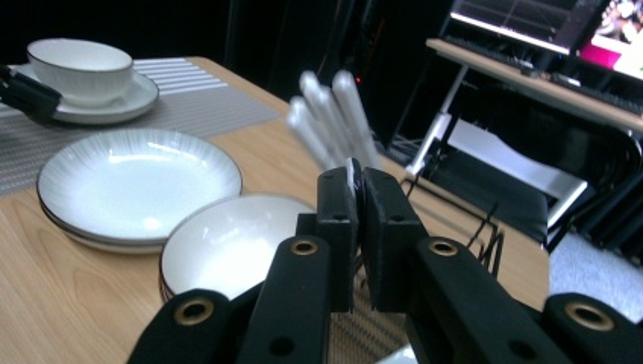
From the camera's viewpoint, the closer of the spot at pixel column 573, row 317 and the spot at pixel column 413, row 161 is the spot at pixel column 573, row 317.
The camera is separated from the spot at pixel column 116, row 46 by 1.306 metres.
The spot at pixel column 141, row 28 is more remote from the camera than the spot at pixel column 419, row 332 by 1.273 metres.
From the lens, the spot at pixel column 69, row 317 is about 0.239 metres away.
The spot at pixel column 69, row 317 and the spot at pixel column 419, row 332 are 0.275 metres apart.
